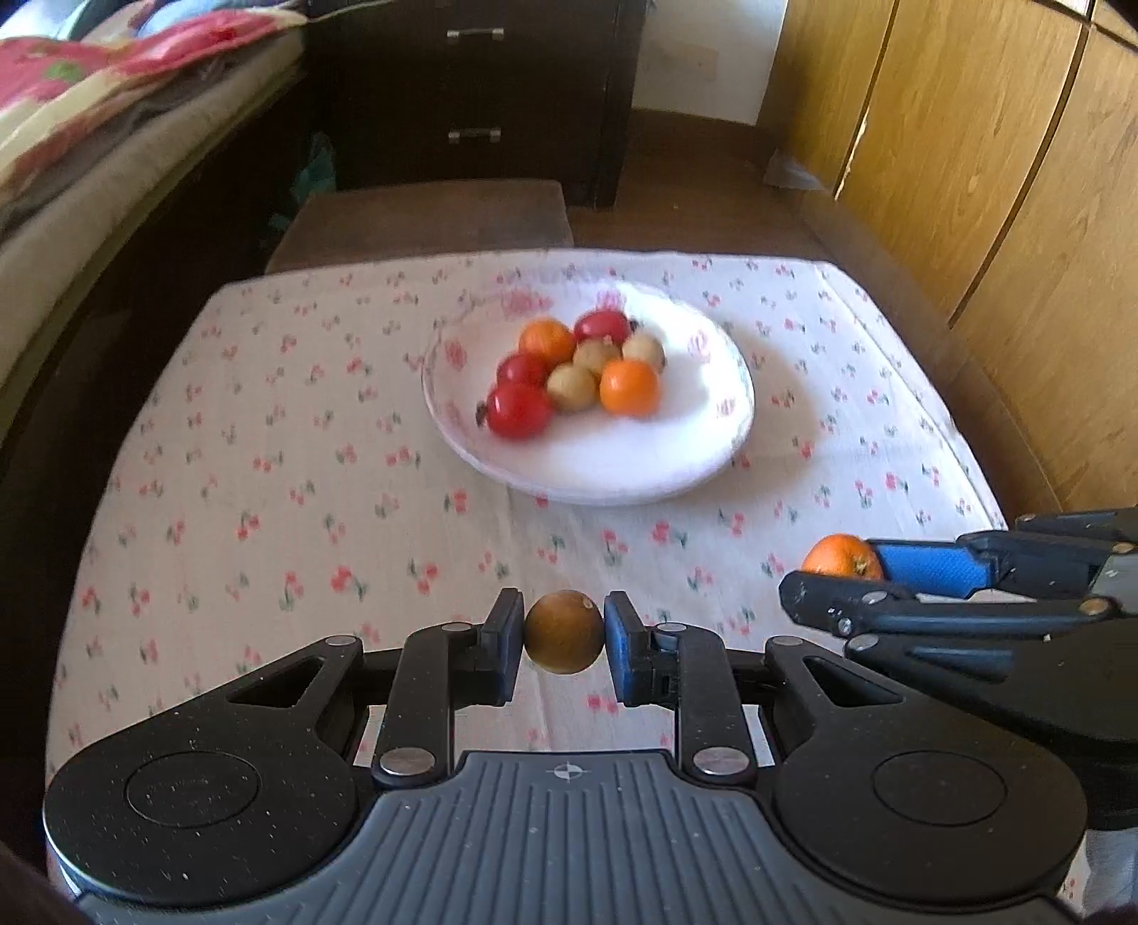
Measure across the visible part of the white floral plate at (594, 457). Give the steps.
Real size ≈ 17.8 cm
Edges: (424, 392), (753, 392)
Size in pixels = 753 - 424 = 329 px
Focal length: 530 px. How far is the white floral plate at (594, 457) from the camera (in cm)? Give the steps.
Depth = focal length * real size / size in pixels = 530 * 17.8 / 329 = 28.7 cm
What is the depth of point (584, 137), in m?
0.813
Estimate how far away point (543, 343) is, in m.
0.298
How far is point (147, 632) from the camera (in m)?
0.198
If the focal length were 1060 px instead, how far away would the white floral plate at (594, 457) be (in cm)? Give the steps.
Depth = focal length * real size / size in pixels = 1060 * 17.8 / 329 = 57.3 cm
